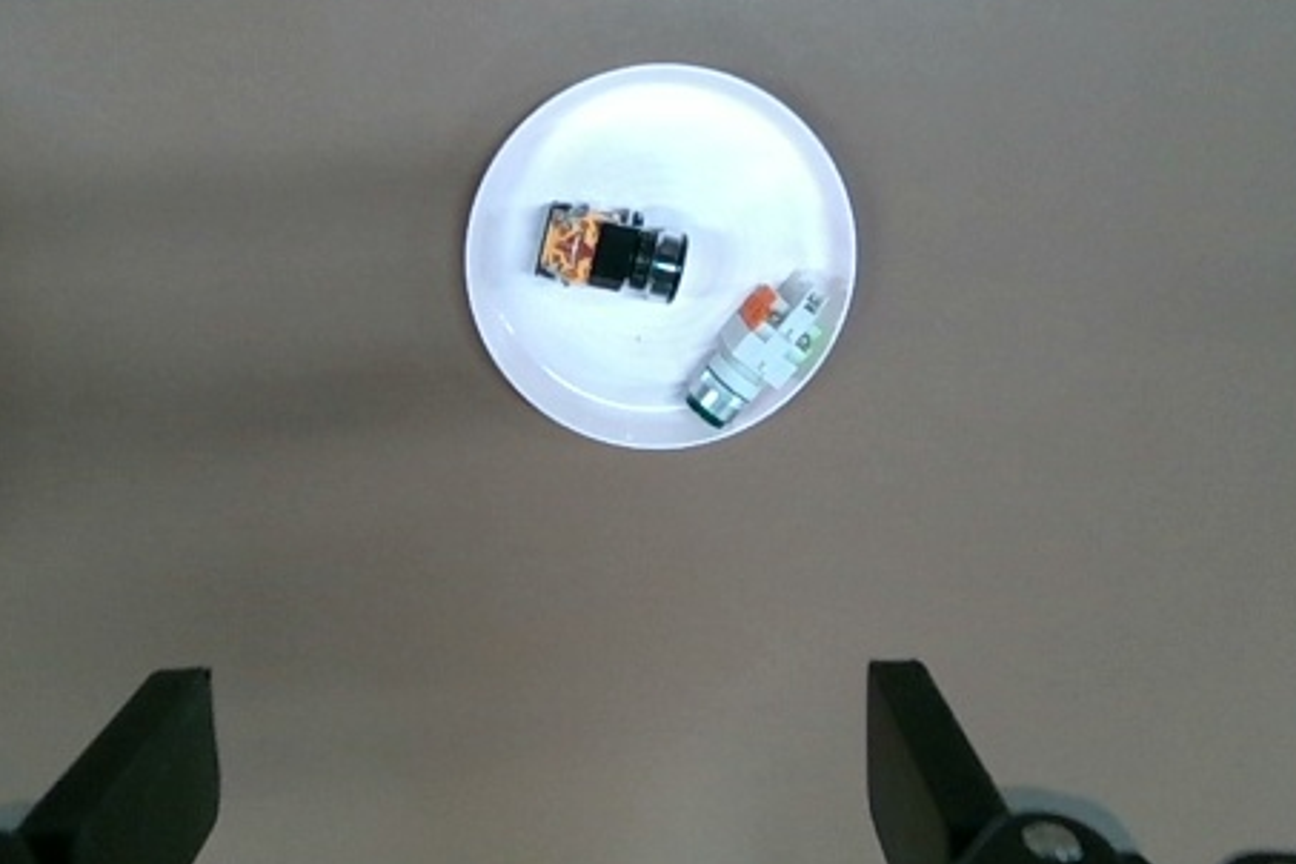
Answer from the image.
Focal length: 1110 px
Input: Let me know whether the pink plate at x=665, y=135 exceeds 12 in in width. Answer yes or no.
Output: No.
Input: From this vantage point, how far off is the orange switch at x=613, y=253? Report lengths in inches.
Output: I'd say 20.1 in.
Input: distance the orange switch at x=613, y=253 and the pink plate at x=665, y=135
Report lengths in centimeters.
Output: Roughly 6.3 cm in a straight line.
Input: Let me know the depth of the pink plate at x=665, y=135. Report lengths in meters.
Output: Estimated at 0.525 m.
